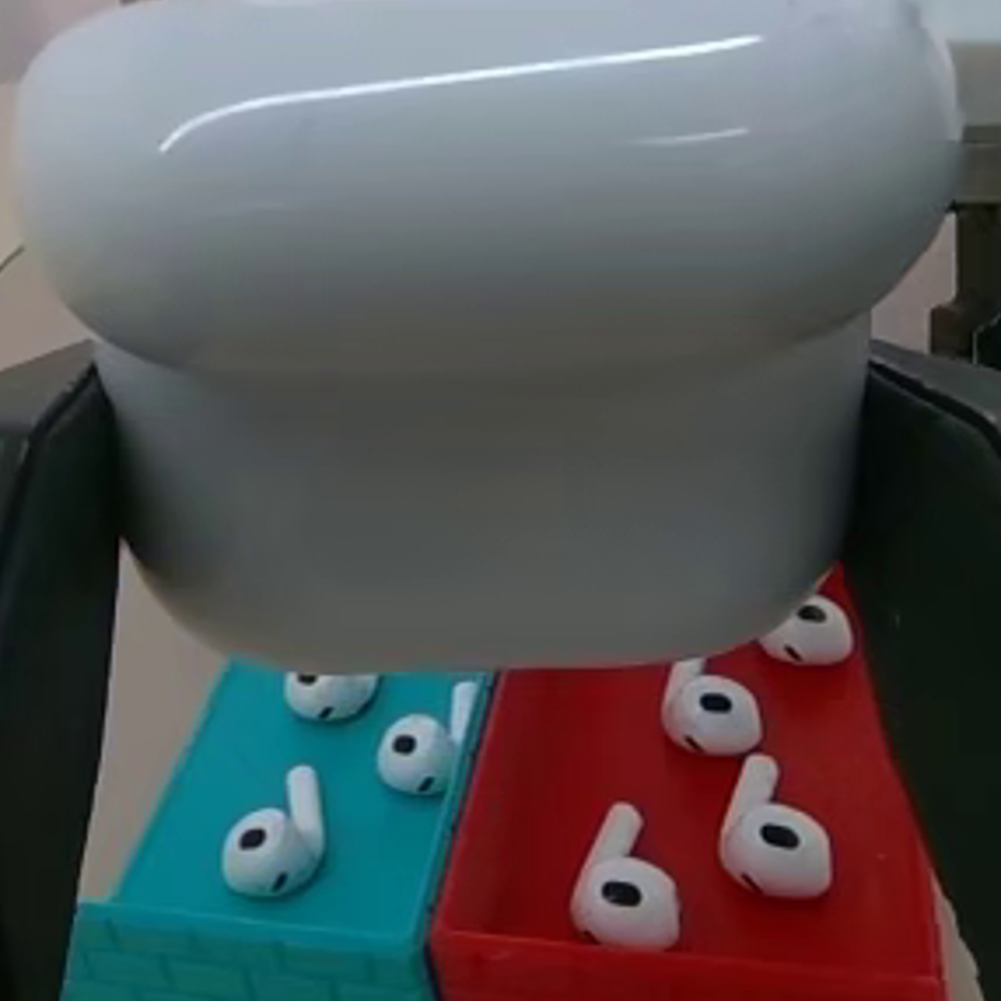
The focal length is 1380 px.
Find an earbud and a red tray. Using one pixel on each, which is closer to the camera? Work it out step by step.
Earbud: at (771, 841), depth ≈ 23.0 cm
Red tray: at (778, 992), depth ≈ 18.4 cm
Depths: 18.4 < 23.0
Closer to the camera: red tray
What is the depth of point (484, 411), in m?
0.087
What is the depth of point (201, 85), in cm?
7.6
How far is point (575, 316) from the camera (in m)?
0.076
